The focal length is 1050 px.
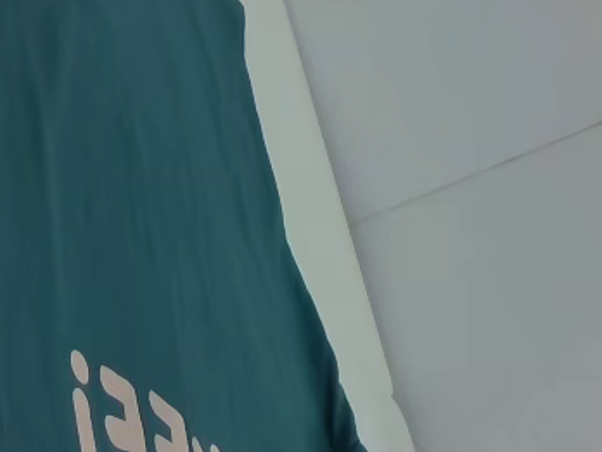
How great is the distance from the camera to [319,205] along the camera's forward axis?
3.092 feet

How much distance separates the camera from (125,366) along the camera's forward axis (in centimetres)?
42.1

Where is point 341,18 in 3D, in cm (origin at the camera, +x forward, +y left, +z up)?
(115.6, -4.3, 22.4)

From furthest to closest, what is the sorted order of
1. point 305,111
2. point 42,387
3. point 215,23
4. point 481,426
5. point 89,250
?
point 305,111
point 481,426
point 215,23
point 89,250
point 42,387

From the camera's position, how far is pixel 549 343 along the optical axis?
3.045 ft

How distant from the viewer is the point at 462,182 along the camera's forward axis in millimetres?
1023

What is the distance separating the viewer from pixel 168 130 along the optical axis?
1.969 ft

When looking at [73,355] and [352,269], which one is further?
[352,269]

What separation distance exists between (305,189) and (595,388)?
29.1 centimetres

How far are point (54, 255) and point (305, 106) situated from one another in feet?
2.260

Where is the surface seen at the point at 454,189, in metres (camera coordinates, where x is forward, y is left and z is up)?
(1.024, -0.145, 0.034)

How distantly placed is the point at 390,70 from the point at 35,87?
2.298ft

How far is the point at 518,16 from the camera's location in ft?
3.519

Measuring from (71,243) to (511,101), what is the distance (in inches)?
27.48

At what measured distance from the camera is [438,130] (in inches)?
41.57

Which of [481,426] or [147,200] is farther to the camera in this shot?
[481,426]

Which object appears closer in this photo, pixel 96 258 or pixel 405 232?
pixel 96 258

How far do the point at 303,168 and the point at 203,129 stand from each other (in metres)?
0.281

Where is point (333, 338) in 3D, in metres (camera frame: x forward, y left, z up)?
(0.794, -0.024, -0.085)

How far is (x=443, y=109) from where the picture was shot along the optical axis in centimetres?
106.4

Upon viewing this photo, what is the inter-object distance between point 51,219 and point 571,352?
615 millimetres

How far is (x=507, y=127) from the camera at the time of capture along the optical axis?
1.030 meters

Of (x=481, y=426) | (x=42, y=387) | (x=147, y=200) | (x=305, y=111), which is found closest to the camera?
(x=42, y=387)
